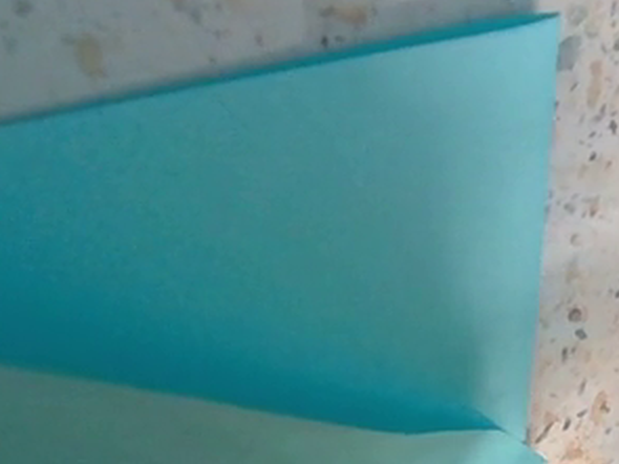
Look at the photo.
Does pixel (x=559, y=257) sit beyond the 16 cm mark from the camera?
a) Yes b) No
b)
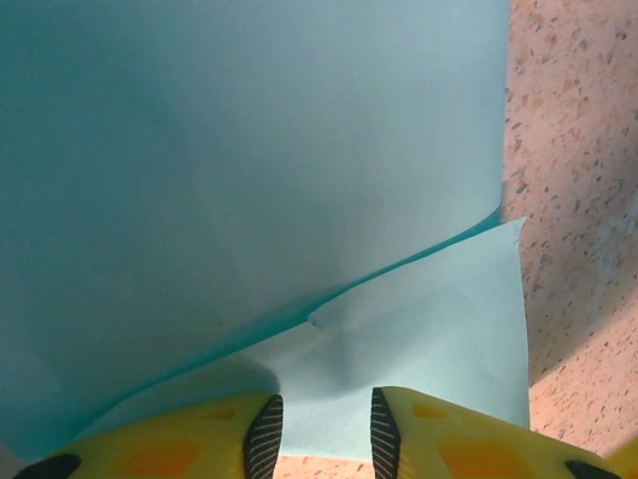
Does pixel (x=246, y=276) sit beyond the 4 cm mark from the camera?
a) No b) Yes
b)
